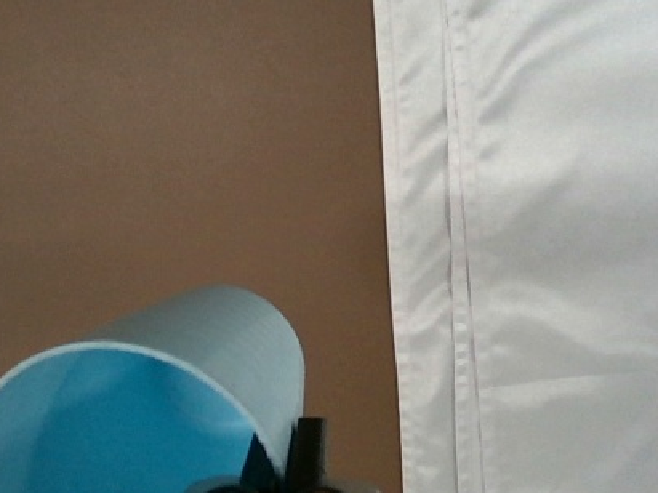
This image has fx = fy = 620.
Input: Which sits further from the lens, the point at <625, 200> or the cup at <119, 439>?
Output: the point at <625, 200>
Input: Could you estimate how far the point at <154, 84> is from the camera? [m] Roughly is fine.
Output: 0.42 metres
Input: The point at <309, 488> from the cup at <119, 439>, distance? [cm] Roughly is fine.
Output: 9 centimetres
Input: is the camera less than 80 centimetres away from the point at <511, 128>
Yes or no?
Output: yes
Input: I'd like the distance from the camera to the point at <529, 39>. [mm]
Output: 391 millimetres
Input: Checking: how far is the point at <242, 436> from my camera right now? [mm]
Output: 215 millimetres
